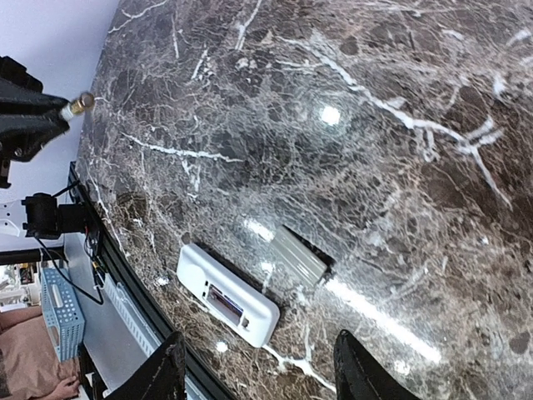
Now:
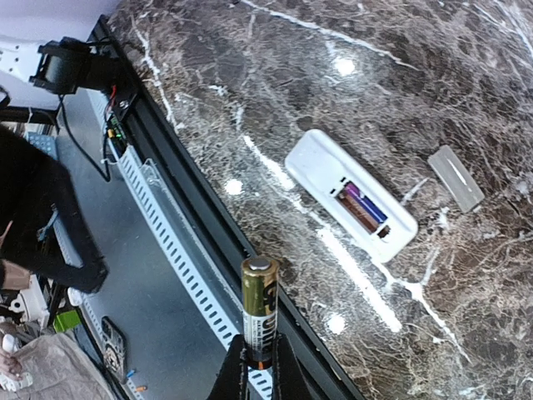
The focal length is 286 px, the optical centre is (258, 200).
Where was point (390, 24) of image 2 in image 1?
[216, 125]
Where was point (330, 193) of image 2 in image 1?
[203, 296]
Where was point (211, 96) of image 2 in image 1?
[136, 227]
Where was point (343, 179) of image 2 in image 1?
[207, 283]
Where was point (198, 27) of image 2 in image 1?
[118, 169]
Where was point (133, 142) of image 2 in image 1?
[108, 270]
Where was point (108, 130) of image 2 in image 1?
[92, 262]
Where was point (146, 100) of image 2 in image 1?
[107, 235]
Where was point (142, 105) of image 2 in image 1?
[106, 240]
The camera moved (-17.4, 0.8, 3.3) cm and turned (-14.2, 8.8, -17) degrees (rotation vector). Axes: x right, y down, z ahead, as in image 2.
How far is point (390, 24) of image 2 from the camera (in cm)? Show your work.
Match in image 1: (216, 125)
Lens distortion: too large to triangulate
Depth by eye ≈ 21.5 cm
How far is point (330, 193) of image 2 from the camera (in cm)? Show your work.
Match in image 1: (203, 296)
Lens distortion: small
With the camera's turn undone = (203, 296) rotated by (14.2, -8.8, 17) degrees = (144, 199)
Disparity in x = 144 - 330 = -186 px
Pixels from centre = 144 - 258 = -114 px
Depth = (focal length · move right - pixels from centre · move ahead) / disparity = (286 · (-17.4) - (-114) · 3.3) / (-186) = (-4976.4 - (-376.2)) / (-186) = -4600.2 / (-186) = 24.7 cm
